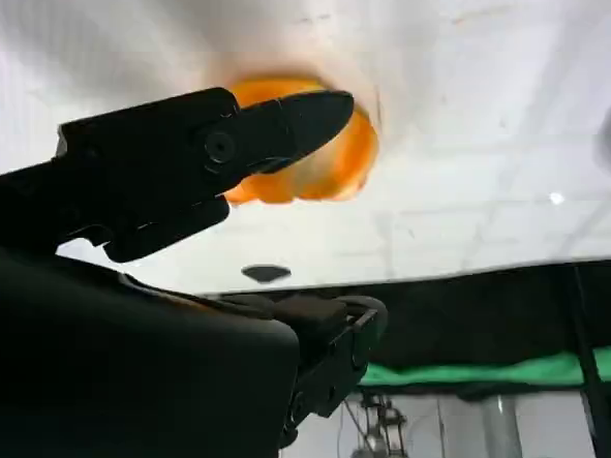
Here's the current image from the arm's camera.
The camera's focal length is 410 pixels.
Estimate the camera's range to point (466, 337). It's 78.7 centimetres away.
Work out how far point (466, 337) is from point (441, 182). Approximately 59.8 centimetres.
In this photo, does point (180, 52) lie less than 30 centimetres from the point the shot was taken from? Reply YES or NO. YES
